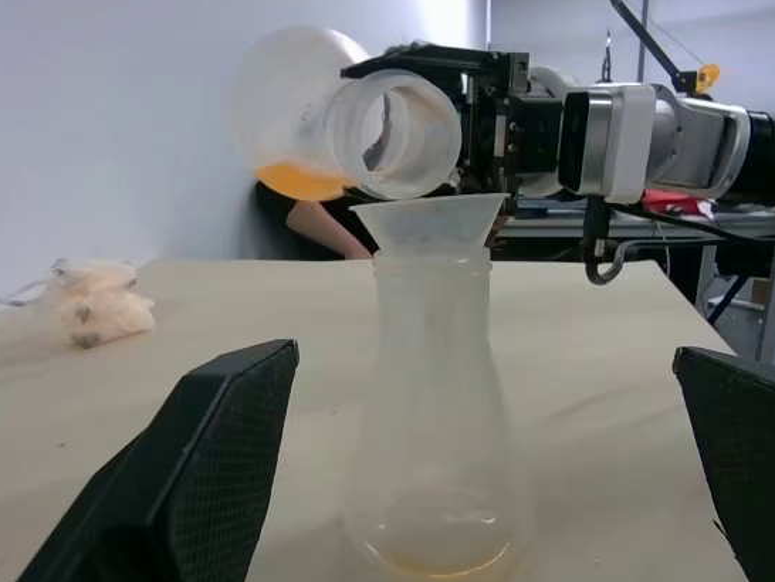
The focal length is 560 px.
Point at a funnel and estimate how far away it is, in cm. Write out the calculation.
Location: (429, 224)
Edge pixels: (367, 231), (493, 219)
Apparent size = √((493 − 367)² + (231 − 219)²) = 127 px
True size ≈ 4.4 cm
Distance from the camera = focal length × true size ÷ apparent size = 560 × 4.4 ÷ 127 = 19.4 cm
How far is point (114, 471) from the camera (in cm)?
6.1
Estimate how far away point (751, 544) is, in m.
0.077
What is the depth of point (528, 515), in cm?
25.9
